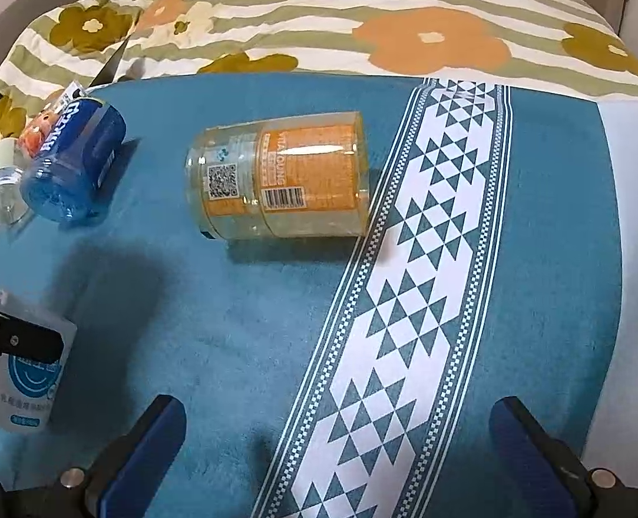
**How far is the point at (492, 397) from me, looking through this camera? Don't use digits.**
thirteen centimetres

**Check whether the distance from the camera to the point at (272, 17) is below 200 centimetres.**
yes

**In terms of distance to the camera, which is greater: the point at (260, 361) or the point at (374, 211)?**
the point at (374, 211)

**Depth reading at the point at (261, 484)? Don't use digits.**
fourteen centimetres

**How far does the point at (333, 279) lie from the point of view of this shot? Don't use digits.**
eighteen centimetres

